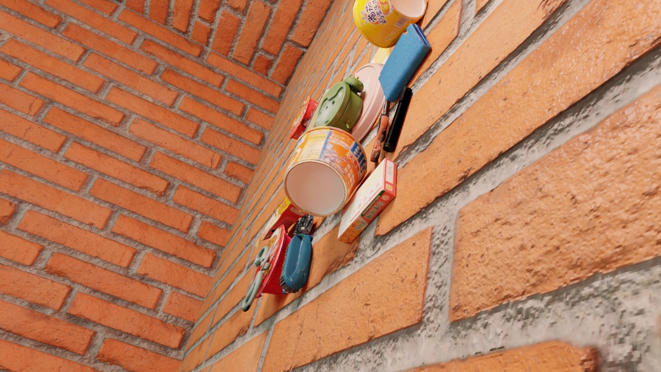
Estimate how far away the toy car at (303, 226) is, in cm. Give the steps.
Edge pixels: (295, 224), (313, 224)
True size across the view ≈ 4.3 cm
Apparent size = 313 - 295 = 18 px
Focal length ≈ 470 px
Distance = focal length × true size / apparent size = 470 × 4.3 / 18 = 112.3 cm
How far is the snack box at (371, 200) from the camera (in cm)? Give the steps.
Edge pixels: (397, 169), (337, 237)
True size across the view ≈ 15.6 cm
Apparent size = √((397 - 337)² + (237 - 169)²) = 91 px
Distance = focal length × true size / apparent size = 470 × 15.6 / 91 = 80.6 cm
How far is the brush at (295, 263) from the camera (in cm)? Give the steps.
Edge pixels: (303, 233), (291, 293)
True size across the view ≈ 13.0 cm
Apparent size = √((303 - 291)² + (293 - 233)²) = 61 px
Distance = focal length × true size / apparent size = 470 × 13.0 / 61 = 100.2 cm
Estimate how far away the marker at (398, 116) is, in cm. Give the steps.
Edge pixels: (408, 87), (387, 152)
True size across the view ≈ 12.3 cm
Apparent size = √((408 - 387)² + (152 - 87)²) = 68 px
Distance = focal length × true size / apparent size = 470 × 12.3 / 68 = 85.0 cm
